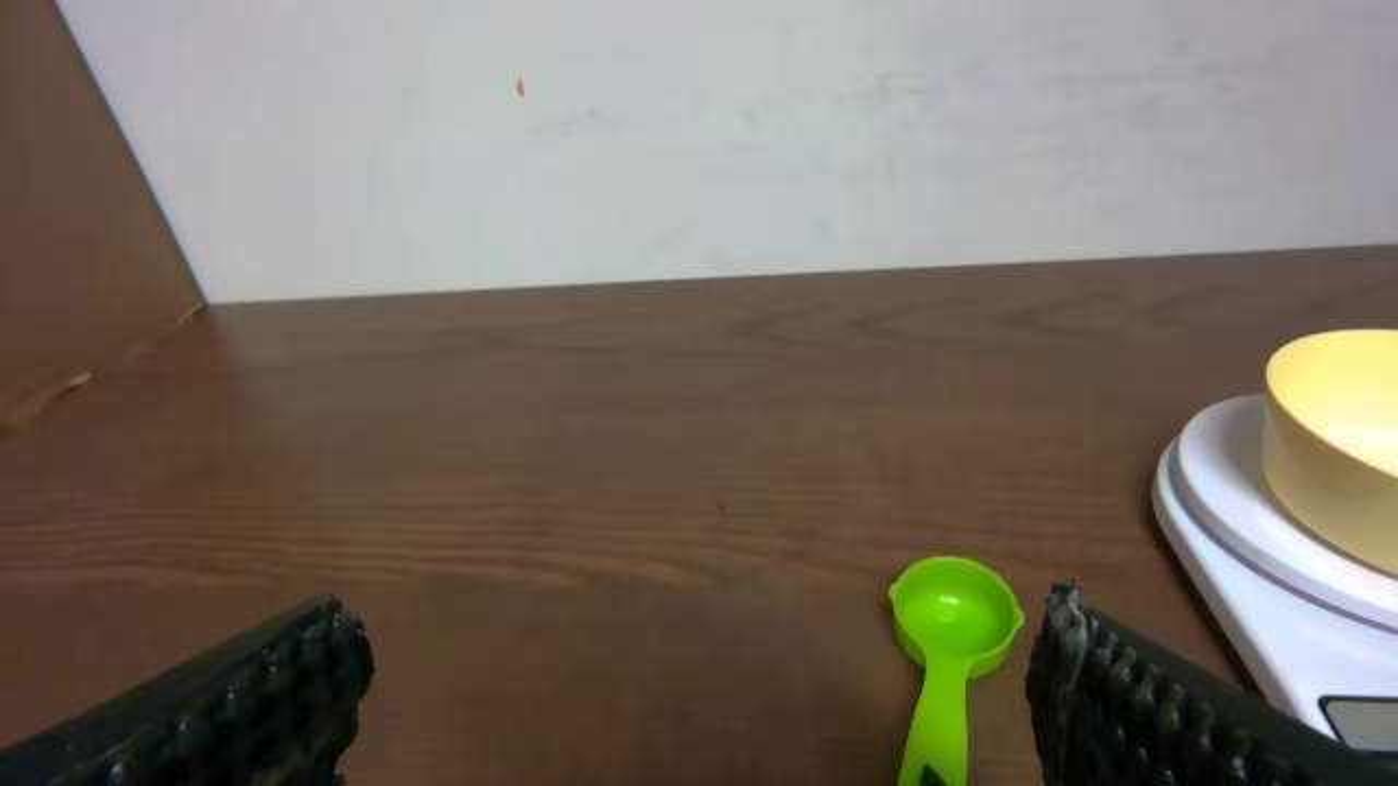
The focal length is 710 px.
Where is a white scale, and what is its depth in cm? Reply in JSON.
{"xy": [1302, 603], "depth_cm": 25.6}
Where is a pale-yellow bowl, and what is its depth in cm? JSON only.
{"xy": [1333, 372], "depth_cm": 29.5}
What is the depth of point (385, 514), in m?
0.383
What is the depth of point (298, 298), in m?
0.660
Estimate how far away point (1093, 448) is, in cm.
37.6
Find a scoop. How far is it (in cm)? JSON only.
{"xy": [957, 618], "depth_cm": 27.8}
